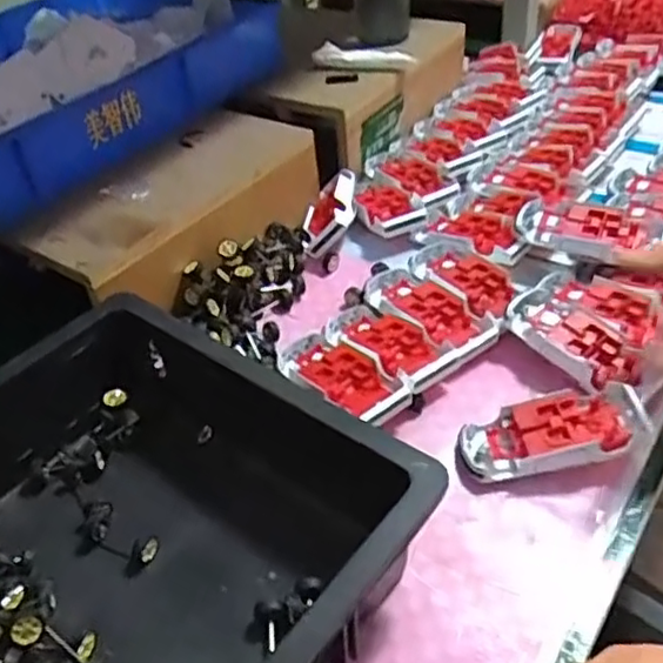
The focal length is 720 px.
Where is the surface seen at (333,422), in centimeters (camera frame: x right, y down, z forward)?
(0.1, 5.7, 45.1)

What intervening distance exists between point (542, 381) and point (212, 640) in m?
0.318

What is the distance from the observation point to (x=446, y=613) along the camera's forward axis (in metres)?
0.452

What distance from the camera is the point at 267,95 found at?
811 millimetres

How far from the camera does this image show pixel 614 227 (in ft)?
2.132

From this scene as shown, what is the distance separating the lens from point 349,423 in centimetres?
44.5

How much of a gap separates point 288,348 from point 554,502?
253 mm

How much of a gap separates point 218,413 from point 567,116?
589 mm

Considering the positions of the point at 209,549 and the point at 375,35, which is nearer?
the point at 209,549

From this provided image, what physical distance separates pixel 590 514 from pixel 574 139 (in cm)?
48.7

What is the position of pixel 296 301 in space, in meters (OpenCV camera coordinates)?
(-0.033, -0.029, 0.689)

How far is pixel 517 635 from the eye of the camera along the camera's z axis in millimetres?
438

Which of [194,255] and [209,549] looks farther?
[194,255]

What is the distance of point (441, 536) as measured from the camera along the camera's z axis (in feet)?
1.607

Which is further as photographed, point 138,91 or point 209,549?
point 138,91

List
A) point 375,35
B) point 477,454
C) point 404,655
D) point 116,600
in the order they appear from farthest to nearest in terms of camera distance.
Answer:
point 375,35 > point 477,454 > point 116,600 > point 404,655

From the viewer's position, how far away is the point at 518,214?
0.705 metres

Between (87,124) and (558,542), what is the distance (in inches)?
21.71

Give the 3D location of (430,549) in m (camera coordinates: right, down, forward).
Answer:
(0.066, 0.145, 0.484)

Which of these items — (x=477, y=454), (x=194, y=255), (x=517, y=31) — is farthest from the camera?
(x=517, y=31)

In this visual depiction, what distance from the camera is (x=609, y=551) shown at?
1.560 ft

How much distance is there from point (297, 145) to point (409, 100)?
0.278 m

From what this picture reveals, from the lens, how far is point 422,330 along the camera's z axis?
60.6 cm
